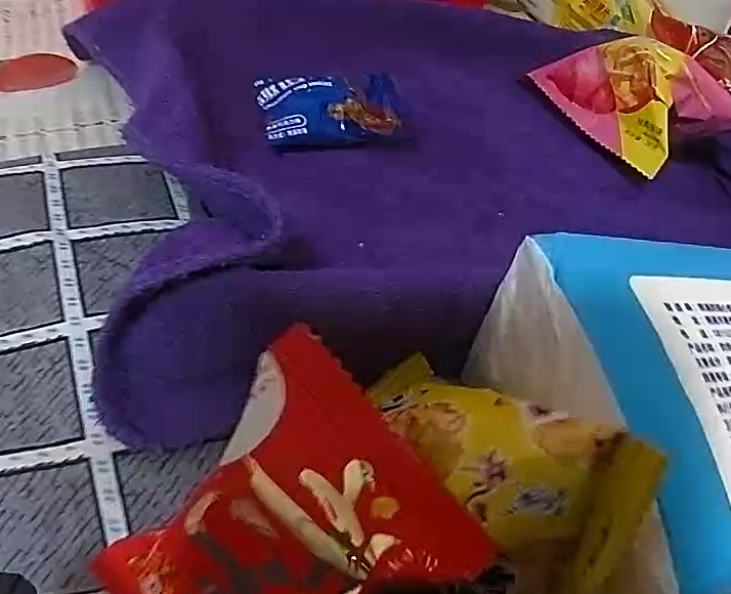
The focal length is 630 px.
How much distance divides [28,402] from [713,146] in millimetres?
373

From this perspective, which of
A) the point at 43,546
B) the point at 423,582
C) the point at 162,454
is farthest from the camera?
the point at 162,454

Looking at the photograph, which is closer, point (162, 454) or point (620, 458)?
point (620, 458)

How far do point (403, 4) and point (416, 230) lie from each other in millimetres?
156

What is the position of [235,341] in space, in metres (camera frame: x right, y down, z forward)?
(-0.029, 0.010, 0.139)

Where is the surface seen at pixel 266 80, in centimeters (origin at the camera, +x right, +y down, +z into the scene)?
(-3.7, -9.3, 25.6)

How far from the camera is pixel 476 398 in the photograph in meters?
0.12

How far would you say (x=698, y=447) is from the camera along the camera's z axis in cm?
11.3

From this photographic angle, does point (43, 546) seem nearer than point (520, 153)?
Yes

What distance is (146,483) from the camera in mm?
136

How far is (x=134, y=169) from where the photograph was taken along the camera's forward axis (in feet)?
0.70

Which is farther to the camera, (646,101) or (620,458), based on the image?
(646,101)

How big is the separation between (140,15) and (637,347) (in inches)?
8.86

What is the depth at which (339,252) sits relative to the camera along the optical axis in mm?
201

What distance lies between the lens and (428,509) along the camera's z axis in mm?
98

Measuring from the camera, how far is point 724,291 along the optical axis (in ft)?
0.49

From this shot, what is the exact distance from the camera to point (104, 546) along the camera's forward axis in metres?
0.12

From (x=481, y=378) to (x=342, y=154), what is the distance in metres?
0.11

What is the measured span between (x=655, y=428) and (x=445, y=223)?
0.12 meters

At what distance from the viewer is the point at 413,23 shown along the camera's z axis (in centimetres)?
30.6

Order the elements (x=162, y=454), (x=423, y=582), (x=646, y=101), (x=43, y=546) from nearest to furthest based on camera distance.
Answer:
1. (x=423, y=582)
2. (x=43, y=546)
3. (x=162, y=454)
4. (x=646, y=101)

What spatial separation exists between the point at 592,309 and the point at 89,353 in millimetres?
126

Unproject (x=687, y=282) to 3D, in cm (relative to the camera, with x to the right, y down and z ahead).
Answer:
(8.3, -0.8, 14.7)
